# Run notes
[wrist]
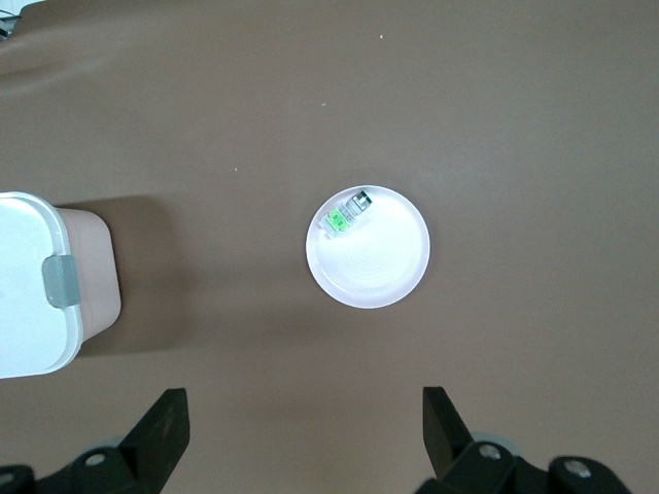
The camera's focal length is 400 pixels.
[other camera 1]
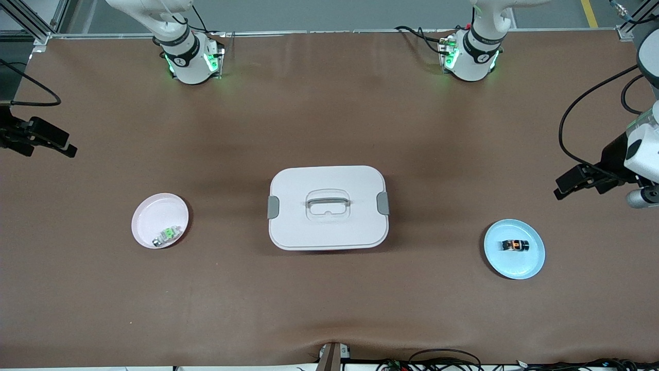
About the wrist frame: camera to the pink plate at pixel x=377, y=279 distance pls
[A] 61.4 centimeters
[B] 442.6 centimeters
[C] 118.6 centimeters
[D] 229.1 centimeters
[A] 61.4 centimeters
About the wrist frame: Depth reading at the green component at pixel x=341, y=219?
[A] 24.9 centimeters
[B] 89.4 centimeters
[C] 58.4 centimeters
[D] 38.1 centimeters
[C] 58.4 centimeters
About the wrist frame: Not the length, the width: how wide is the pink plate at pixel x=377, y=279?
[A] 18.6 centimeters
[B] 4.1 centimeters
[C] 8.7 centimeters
[A] 18.6 centimeters
